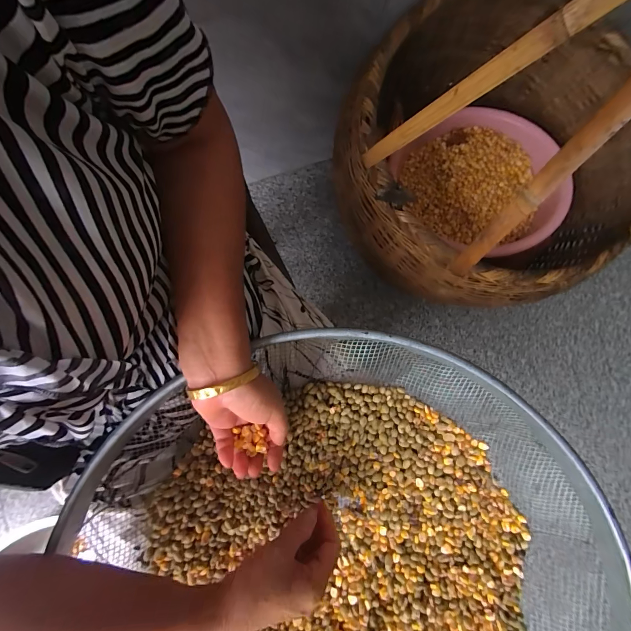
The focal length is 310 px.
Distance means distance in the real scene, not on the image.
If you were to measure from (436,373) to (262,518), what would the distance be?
253mm

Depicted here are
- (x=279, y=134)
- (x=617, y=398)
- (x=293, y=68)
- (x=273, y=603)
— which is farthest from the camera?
(x=617, y=398)

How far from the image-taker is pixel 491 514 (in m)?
0.345

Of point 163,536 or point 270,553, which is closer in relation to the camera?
point 270,553

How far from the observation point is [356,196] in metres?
0.481

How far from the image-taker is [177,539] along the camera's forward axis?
0.334m

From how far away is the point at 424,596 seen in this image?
33.1cm

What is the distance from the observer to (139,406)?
0.278 meters

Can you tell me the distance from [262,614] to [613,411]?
0.909 metres

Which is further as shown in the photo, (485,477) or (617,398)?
(617,398)

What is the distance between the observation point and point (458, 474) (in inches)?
13.85

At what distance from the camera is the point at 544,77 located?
0.615m

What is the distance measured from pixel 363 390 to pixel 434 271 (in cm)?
21.5

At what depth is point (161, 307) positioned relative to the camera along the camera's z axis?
264 millimetres

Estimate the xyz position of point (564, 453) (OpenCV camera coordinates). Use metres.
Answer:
(0.220, 0.122, 0.279)

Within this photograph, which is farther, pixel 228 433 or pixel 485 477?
pixel 485 477

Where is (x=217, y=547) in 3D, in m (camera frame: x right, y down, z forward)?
(-0.107, 0.254, 0.344)

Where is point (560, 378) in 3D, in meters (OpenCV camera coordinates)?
(0.587, 0.151, 0.756)

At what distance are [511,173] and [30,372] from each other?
734 millimetres

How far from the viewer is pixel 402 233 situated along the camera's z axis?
44.6 centimetres

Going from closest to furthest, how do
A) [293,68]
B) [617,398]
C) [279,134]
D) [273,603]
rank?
[273,603] < [293,68] < [279,134] < [617,398]

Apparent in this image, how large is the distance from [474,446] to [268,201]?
0.691m

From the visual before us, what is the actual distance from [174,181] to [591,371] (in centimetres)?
97.2
